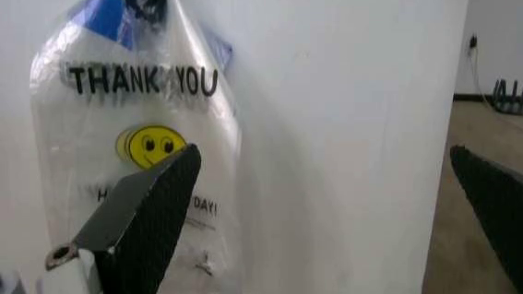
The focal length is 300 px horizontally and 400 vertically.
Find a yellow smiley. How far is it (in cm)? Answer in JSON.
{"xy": [144, 146], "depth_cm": 47.6}
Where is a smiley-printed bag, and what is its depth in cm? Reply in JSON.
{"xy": [130, 88], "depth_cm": 45.6}
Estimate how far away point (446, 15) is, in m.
0.485
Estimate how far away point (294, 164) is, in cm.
53.5
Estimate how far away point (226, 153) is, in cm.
43.1
